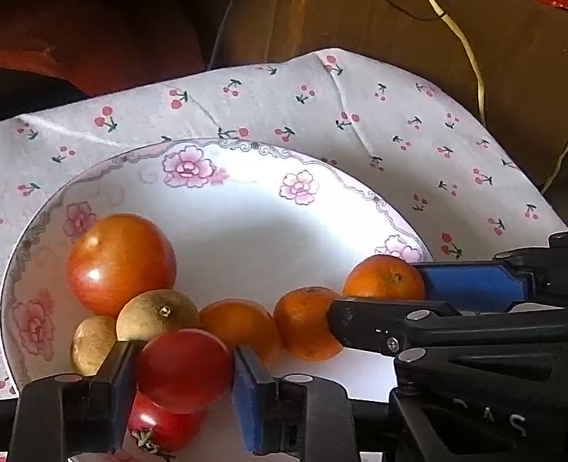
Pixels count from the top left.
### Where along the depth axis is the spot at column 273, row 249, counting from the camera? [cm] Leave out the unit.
24.9

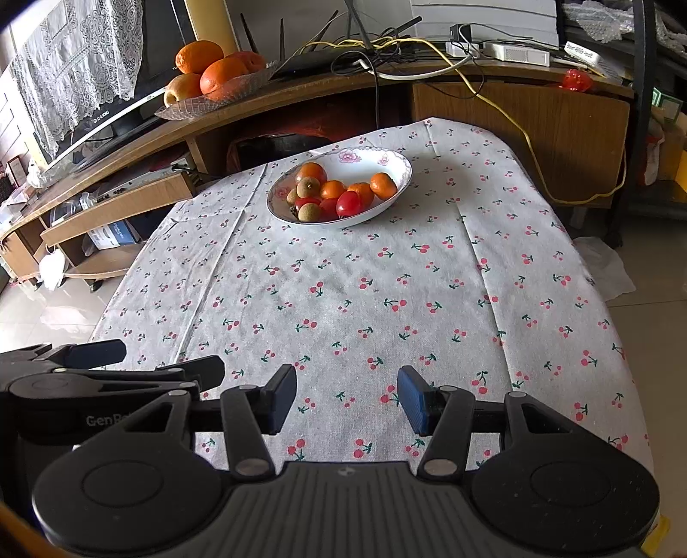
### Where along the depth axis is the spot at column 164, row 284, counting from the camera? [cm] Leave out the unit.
37.2

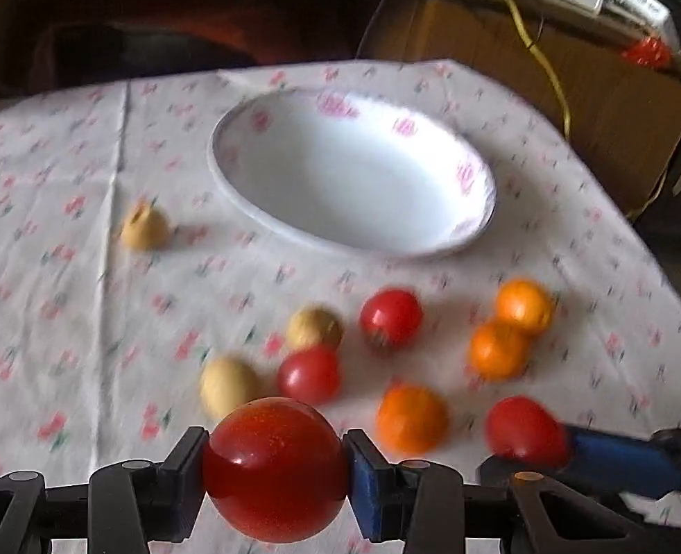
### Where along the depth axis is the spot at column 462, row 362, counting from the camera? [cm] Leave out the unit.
26.7

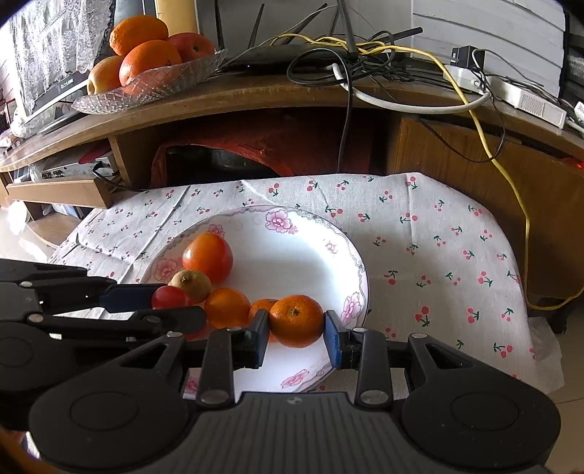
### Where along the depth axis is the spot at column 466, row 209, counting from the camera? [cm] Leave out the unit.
24.5

